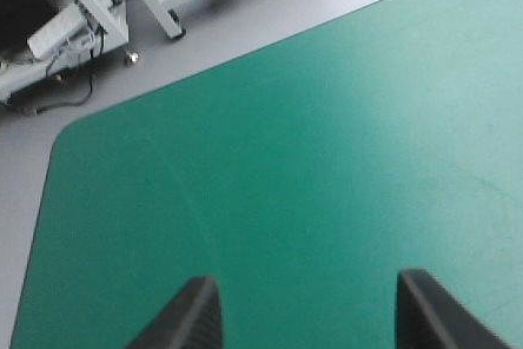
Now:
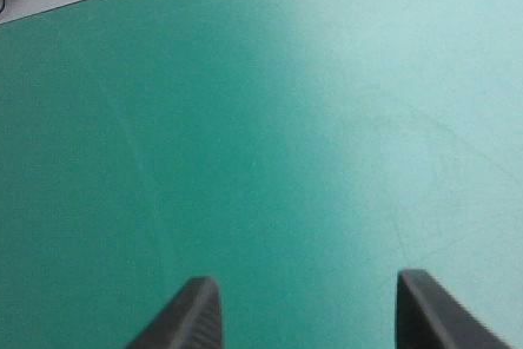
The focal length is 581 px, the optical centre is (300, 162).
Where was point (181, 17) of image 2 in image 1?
[241, 97]
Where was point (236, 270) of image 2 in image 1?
[297, 335]
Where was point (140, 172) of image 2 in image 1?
[207, 244]
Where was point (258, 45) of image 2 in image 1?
[311, 118]
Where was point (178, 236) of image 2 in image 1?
[242, 303]
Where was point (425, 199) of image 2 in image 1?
[478, 259]
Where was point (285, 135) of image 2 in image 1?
[339, 201]
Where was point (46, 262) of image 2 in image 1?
[125, 332]
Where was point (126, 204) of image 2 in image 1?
[195, 274]
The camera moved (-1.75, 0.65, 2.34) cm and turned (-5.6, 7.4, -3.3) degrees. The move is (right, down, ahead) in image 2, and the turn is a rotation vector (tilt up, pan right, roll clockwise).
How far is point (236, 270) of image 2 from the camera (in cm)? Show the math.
Match in image 1: (297, 335)
Lens distortion: small
With the camera's turn undone = (297, 335) rotated by (5.6, -7.4, 3.3) degrees = (214, 274)
Shift in x = 214 - 236 = -22 px
Pixels from centre = 214 - 300 = -86 px
Depth = (focal length * move right - pixels from centre * move ahead) / shift = (581 * (-1.75) - (-86) * 2.34) / (-22) = (-1016.75 - (-201.24)) / (-22) = -815.51 / (-22) = 37.1 cm
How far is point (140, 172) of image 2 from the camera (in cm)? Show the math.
Match in image 1: (207, 244)
Lens distortion: small
With the camera's turn undone = (207, 244) rotated by (5.6, -7.4, 3.3) degrees = (126, 180)
Shift in x = 126 - 140 = -14 px
Pixels from centre = 126 - 300 = -174 px
Depth = (focal length * move right - pixels from centre * move ahead) / shift = (581 * (-1.75) - (-174) * 2.34) / (-14) = (-1016.75 - (-407.16)) / (-14) = -609.59 / (-14) = 43.5 cm
